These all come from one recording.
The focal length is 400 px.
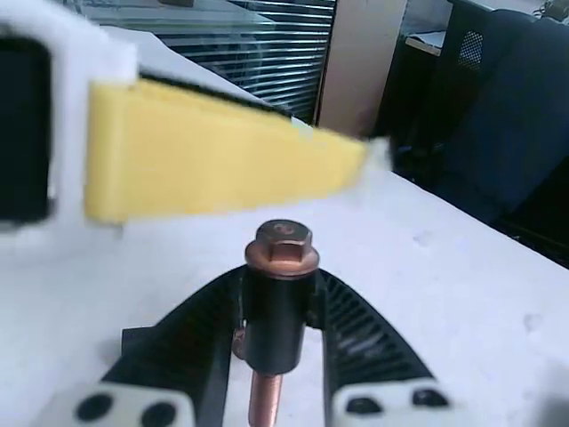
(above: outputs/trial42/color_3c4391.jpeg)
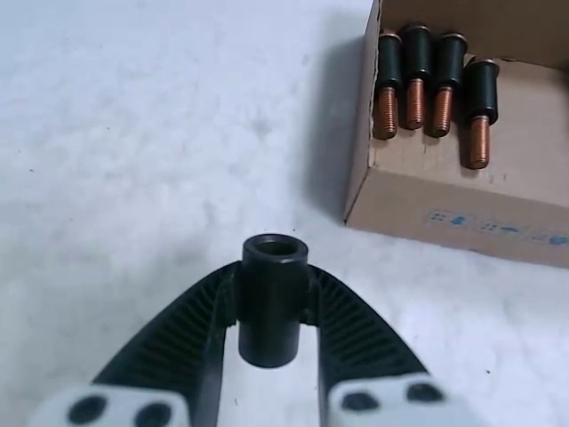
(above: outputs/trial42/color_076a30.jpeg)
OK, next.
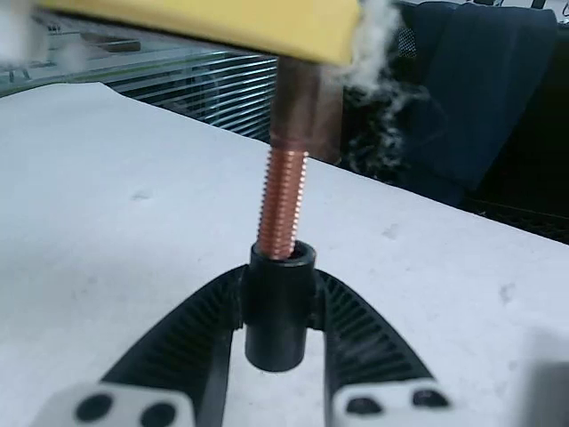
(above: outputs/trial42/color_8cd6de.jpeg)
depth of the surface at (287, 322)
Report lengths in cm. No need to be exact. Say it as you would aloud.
Eleven centimetres.
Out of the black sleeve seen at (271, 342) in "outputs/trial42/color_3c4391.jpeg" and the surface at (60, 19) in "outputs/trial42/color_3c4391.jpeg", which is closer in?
The surface at (60, 19) in "outputs/trial42/color_3c4391.jpeg".
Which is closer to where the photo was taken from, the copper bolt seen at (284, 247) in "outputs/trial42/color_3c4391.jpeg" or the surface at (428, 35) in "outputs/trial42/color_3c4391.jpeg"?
The copper bolt seen at (284, 247) in "outputs/trial42/color_3c4391.jpeg".
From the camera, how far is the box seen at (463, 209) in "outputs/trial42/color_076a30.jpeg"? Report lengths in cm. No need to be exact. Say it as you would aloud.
Sixteen centimetres.
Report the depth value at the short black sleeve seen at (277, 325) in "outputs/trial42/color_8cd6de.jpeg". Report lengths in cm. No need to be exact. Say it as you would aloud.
Eleven centimetres.
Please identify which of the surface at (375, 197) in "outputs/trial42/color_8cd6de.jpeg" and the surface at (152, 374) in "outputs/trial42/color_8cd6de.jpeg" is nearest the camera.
The surface at (152, 374) in "outputs/trial42/color_8cd6de.jpeg".
